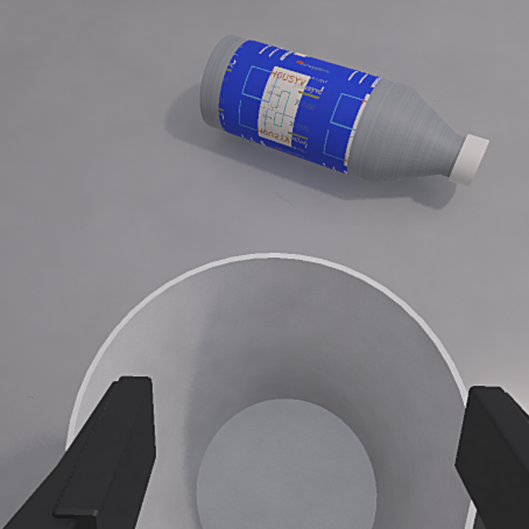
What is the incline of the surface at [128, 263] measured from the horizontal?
0°
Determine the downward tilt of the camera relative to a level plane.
61°
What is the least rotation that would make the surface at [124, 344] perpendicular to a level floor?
0°
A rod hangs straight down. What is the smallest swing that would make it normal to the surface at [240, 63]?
15°
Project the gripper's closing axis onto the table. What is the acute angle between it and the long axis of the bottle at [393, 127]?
26°
